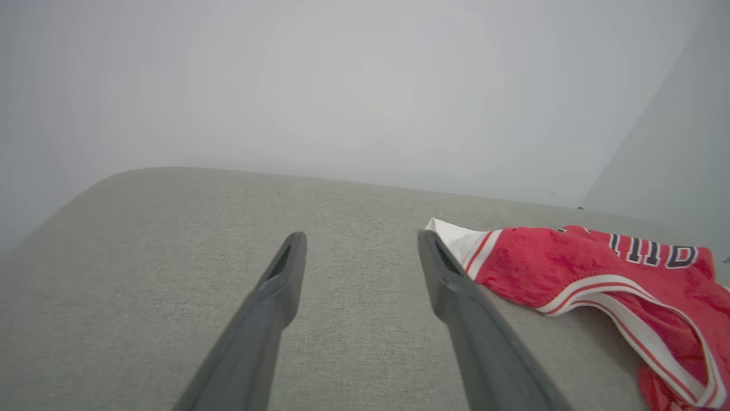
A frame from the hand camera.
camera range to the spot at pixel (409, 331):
229 millimetres
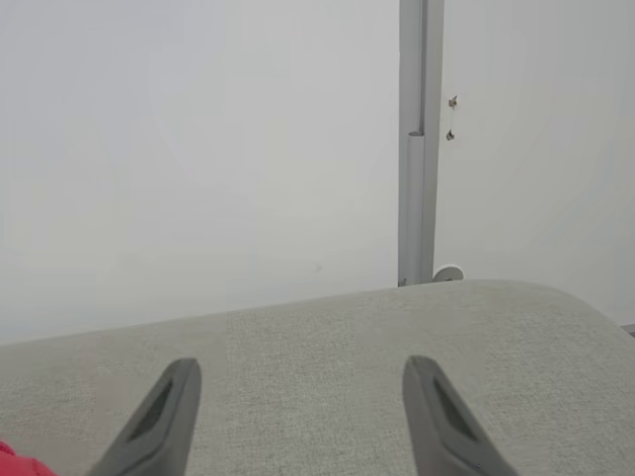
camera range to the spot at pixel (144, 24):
508 millimetres
